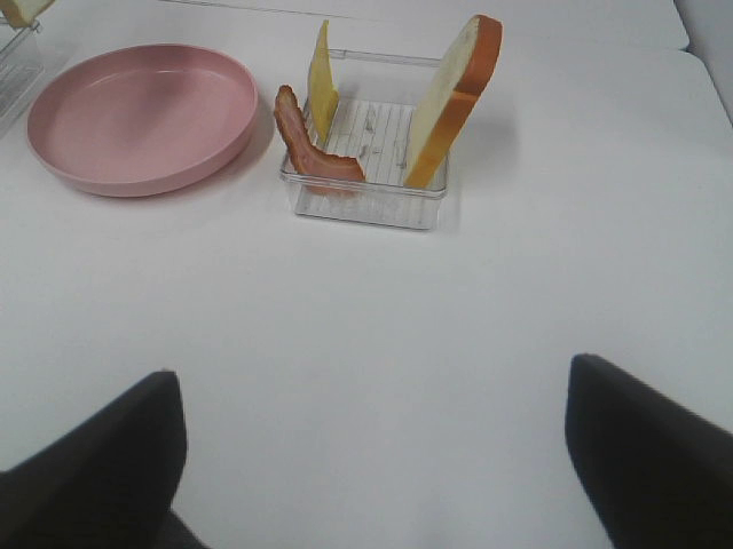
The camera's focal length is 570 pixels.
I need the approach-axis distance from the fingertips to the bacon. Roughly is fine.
The approach-axis offset between the TCP and the bacon is 14 inches.
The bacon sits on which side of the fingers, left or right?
Relative to the gripper, the bacon is on the left.
